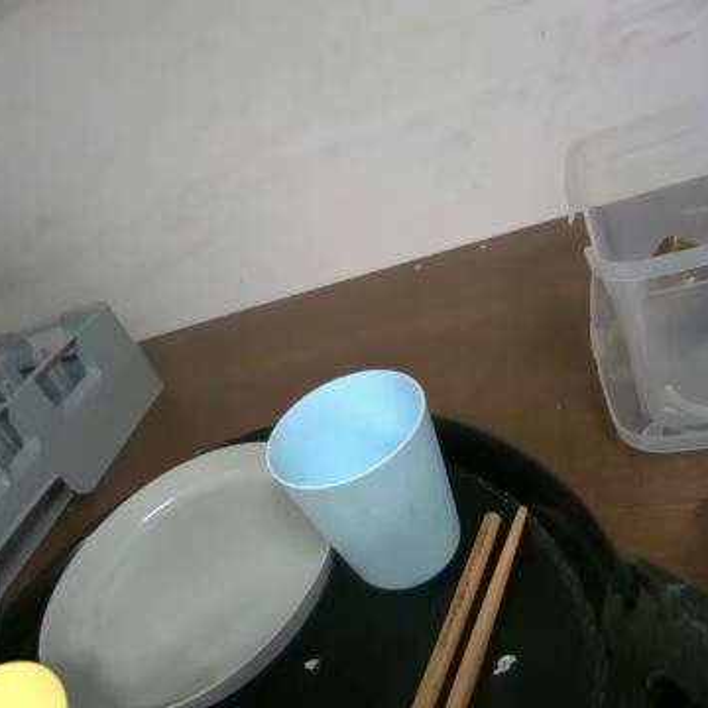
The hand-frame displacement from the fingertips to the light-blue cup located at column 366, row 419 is 3.3 cm right, 9.2 cm down and 20.5 cm forward.
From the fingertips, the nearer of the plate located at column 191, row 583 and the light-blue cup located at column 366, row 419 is the light-blue cup.
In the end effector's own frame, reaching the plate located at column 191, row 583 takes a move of 6.3 cm left, 20.7 cm down and 21.1 cm forward.
